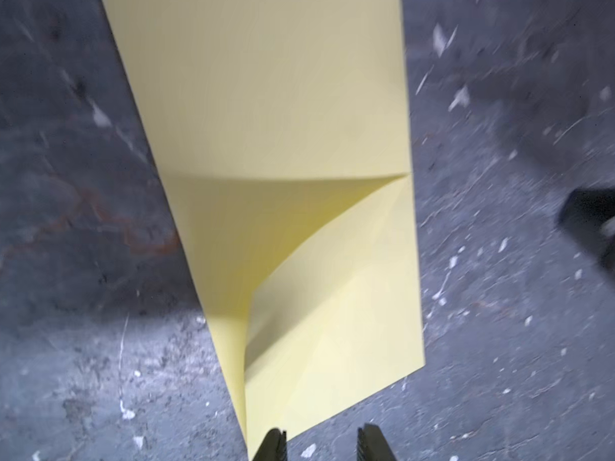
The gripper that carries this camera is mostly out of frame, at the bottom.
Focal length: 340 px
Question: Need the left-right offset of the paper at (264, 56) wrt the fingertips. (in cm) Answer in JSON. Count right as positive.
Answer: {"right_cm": -1.7}

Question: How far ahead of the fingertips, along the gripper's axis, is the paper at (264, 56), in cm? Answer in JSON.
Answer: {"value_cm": 6.6}

